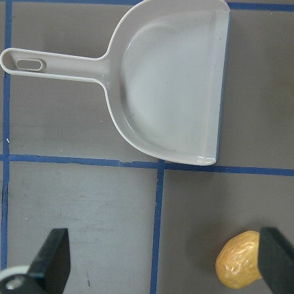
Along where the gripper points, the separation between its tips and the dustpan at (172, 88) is thirty-three centimetres.
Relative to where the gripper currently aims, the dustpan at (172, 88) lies three centimetres to the right and eight centimetres up.
